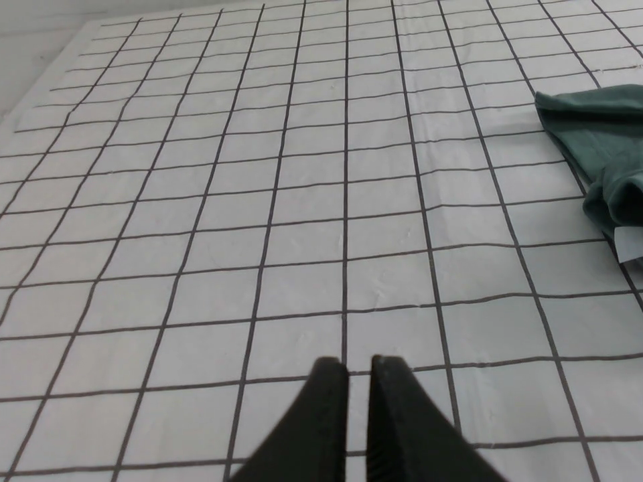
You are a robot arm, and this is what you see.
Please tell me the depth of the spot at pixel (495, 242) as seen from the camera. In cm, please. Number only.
33

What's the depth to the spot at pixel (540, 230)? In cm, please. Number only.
33

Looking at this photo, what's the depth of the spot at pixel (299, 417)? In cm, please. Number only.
9

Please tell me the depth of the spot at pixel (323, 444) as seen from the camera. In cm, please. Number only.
8

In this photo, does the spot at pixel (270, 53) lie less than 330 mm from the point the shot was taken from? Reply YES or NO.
NO

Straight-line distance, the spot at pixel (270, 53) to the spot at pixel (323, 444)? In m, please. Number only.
0.54

